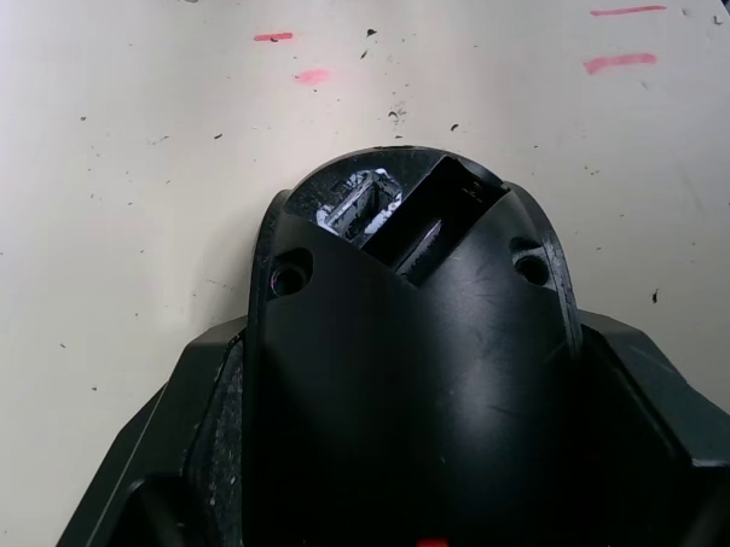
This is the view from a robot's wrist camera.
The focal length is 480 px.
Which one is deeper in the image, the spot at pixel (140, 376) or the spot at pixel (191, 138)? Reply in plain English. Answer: That would be the spot at pixel (191, 138).
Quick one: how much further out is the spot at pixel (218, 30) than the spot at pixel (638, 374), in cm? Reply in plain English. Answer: About 7.4 cm.
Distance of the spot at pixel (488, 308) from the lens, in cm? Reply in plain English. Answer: 7.8 cm, roughly.
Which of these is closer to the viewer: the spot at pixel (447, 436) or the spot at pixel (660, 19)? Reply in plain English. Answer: That's the spot at pixel (447, 436).
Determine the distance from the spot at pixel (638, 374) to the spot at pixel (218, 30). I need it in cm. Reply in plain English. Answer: That's roughly 14.1 cm.
